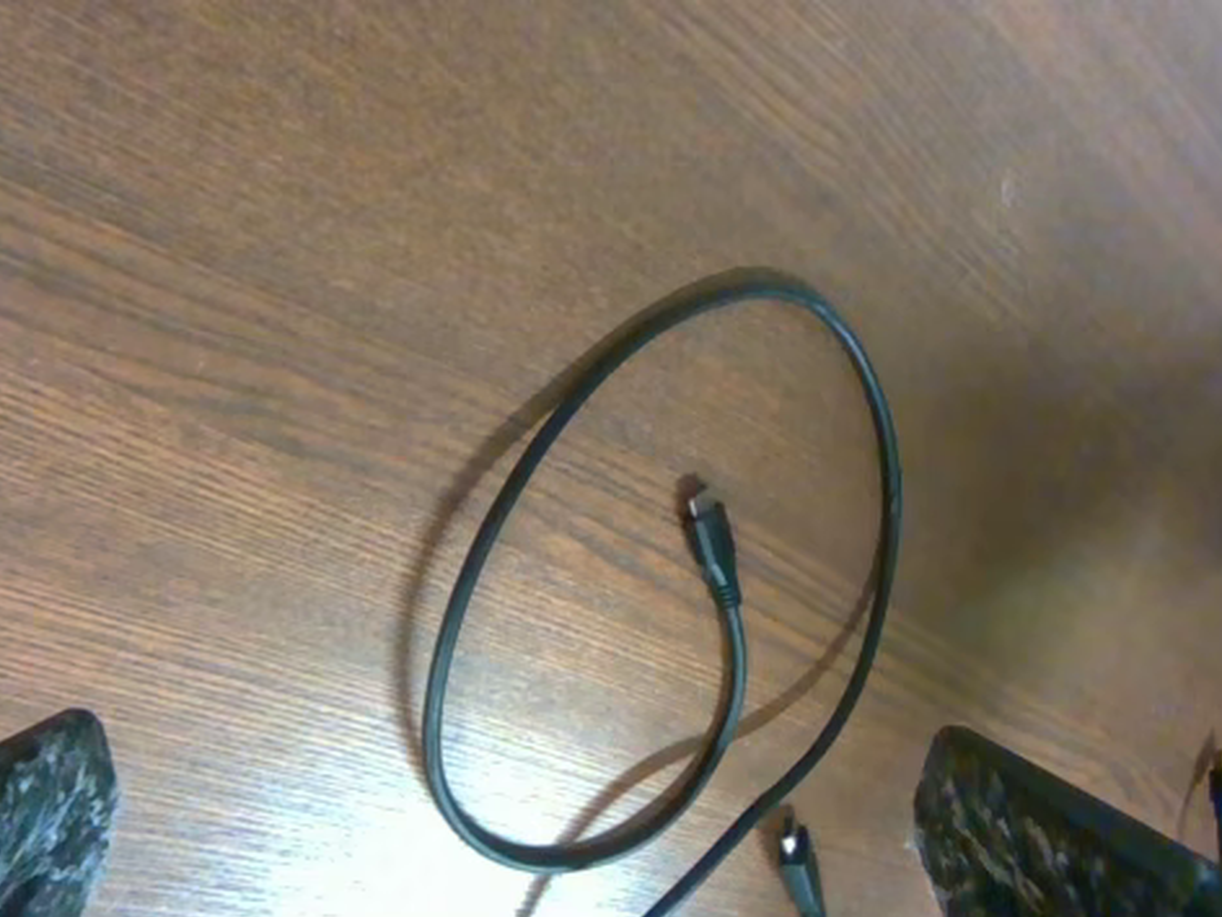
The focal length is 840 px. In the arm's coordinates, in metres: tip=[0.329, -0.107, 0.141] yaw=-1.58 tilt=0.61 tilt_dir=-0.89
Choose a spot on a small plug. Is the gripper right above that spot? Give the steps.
Small plug: at (705, 514)
Going straight down, the gripper lands at: (260, 549)
Error right in the image ≈ 0.149 m
Error up in the image ≈ 0.001 m
Image right, in the arm's axes = (cos(yaw), sin(yaw)) = (cos(-1.58), sin(-1.58)) = (-0.009, -1.000)
Image up, in the arm's axes = (-sin(yaw), cos(yaw)) = (1.000, -0.009)
Move = error right × image right + error up × image up = 0.149 × (-0.009, -1.000) + 0.001 × (1.000, -0.009) = (0.000, -0.149) m
Goal = tip + move = (0.329, -0.107) + (0.000, -0.149) = (0.329, -0.256) m
Distance to move = √(0.000² + (-0.149)²) = 0.149 m
Lined up (within 0.02 m)? 0.149 ≥ 0.02, so no
